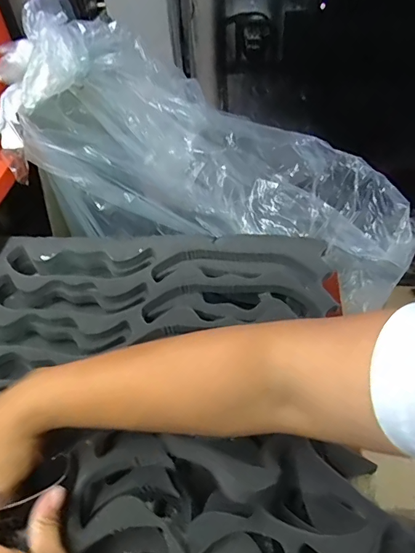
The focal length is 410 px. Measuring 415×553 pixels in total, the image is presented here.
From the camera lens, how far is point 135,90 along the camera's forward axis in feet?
2.103

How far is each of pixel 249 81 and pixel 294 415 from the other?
5.354 ft

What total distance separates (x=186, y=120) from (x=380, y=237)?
0.378 m

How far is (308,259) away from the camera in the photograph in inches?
21.41

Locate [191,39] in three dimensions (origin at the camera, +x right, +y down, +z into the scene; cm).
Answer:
(-5.3, -82.1, 147.5)

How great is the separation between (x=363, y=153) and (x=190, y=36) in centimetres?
152.5

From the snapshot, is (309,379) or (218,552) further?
(218,552)

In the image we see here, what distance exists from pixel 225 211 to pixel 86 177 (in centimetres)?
22.8

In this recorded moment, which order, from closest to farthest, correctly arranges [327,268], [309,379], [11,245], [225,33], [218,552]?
[309,379] < [218,552] < [327,268] < [11,245] < [225,33]

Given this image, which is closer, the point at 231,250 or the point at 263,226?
the point at 231,250

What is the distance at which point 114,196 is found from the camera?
0.604 meters

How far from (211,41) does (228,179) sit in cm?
100.9

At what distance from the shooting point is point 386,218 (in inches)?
28.01

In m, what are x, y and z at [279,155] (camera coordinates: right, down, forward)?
(0.116, -0.193, 0.670)

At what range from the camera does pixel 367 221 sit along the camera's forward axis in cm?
72.3

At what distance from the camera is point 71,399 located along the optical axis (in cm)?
32.1

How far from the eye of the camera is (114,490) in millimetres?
379

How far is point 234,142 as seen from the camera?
65.8cm

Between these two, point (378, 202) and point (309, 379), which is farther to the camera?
point (378, 202)

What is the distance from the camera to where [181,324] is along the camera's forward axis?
0.490 metres

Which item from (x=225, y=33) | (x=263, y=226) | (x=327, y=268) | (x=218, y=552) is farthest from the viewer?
(x=225, y=33)

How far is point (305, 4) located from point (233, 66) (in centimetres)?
31.2

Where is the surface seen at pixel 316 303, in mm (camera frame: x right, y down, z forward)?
(135, 33, 507)
